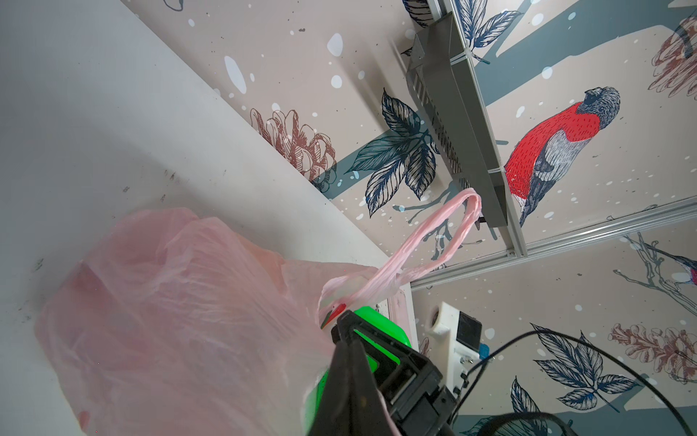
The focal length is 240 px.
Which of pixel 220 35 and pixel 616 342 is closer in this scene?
pixel 220 35

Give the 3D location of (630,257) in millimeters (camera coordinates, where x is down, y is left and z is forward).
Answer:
(122, -814, 702)

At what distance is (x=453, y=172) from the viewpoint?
0.45 m

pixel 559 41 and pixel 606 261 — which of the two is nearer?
pixel 559 41

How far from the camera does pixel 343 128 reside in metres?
0.57

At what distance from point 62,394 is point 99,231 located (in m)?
0.14

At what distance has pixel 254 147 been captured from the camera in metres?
0.52

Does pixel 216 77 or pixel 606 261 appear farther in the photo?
pixel 606 261

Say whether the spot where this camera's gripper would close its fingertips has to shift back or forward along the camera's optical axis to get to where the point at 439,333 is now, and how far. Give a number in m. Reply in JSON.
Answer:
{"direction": "forward", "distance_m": 0.156}

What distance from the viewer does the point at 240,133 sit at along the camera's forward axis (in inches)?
19.86

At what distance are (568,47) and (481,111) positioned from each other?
17.9cm

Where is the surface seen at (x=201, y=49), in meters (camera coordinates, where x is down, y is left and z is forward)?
(-0.281, 0.269, 0.450)

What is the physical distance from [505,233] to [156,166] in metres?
0.93

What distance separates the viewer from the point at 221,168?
1.437ft

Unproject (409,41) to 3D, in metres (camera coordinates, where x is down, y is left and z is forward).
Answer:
(-0.290, -0.113, 0.444)

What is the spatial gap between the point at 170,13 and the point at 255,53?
0.14m

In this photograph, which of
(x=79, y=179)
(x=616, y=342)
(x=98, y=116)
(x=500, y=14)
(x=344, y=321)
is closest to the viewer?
(x=344, y=321)

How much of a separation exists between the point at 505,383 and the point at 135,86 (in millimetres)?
1077

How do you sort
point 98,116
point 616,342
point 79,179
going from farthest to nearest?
point 616,342, point 98,116, point 79,179

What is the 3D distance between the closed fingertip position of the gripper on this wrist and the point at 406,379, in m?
0.13

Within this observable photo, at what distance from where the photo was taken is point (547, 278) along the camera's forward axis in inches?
31.37

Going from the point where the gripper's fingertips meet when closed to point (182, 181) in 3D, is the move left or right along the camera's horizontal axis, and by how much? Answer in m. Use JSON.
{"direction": "left", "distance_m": 0.249}

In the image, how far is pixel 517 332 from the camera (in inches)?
30.29

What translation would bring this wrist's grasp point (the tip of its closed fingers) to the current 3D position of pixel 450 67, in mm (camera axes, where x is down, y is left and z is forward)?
(-224, -132, 217)

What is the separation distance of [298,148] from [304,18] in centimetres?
25.1

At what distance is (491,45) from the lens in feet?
1.46

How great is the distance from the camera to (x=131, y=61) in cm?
36.8
